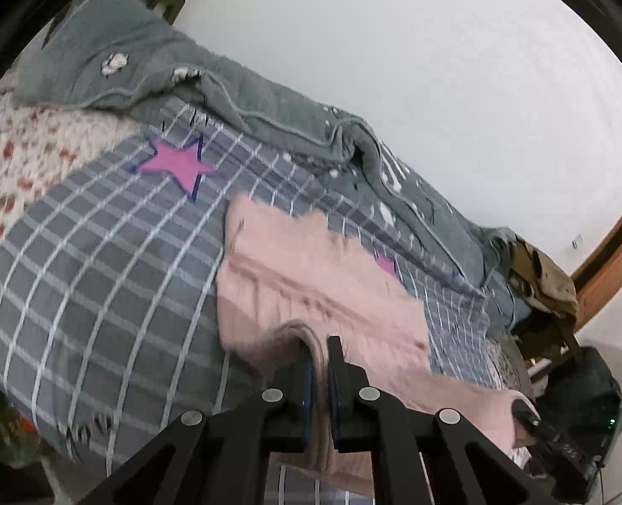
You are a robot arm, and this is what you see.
At which pixel can you see a rumpled grey-green blanket, and how far away, in cm? Answer: (246, 90), 50 cm
Determine the distance from the surface at (110, 259) to the magenta star @ (176, 164). A rough figure will do. Answer: Close to 23 cm.
Who is nearer to the camera, the surface at (498, 353) or the pink knitted sweater @ (322, 288)? Answer: Pretty sure it's the pink knitted sweater @ (322, 288).
white wall visible? Return a boolean. Answer: True
